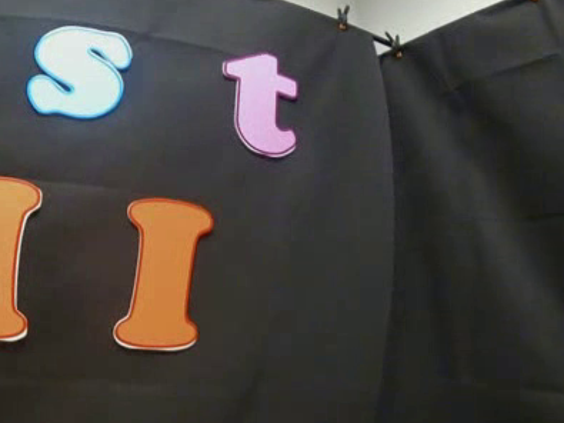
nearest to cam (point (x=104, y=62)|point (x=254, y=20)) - point (x=104, y=62)
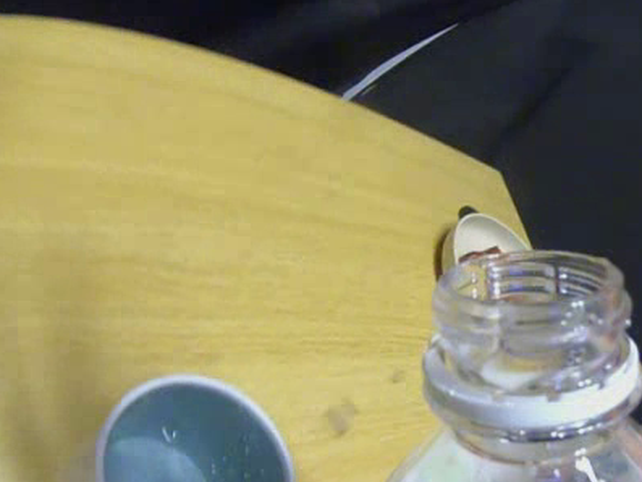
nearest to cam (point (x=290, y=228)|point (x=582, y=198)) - point (x=290, y=228)
